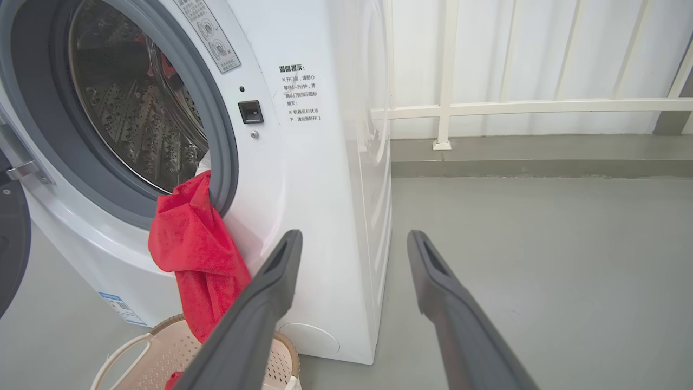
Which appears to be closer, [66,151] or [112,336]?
[66,151]

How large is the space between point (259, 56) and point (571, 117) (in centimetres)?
140.8

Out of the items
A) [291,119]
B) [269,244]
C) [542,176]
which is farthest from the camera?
[542,176]

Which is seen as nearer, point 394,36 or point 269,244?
point 269,244

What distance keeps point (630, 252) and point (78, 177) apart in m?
1.205

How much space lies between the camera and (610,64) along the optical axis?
938 mm

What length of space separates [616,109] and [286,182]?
133.7cm

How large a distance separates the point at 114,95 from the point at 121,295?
0.434 meters

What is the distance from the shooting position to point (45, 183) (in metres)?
0.419

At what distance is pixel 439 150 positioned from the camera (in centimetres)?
117.0

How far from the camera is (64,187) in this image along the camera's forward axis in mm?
421

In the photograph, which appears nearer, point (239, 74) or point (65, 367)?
point (239, 74)

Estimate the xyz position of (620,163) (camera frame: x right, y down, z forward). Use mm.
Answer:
(1000, -195, 926)

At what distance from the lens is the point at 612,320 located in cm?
53.0

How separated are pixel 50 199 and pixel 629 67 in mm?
1638

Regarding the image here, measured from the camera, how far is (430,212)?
932 millimetres

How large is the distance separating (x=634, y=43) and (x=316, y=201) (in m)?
1.265

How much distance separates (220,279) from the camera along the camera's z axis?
0.358 m

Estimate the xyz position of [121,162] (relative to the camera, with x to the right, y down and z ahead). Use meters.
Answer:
(-0.413, -0.099, 0.477)

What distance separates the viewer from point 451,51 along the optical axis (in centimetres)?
96.2

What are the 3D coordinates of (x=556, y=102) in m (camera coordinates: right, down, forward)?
(0.822, -0.449, 1.011)

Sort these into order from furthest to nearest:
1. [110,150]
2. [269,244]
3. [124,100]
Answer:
[124,100], [110,150], [269,244]

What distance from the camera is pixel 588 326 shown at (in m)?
0.528
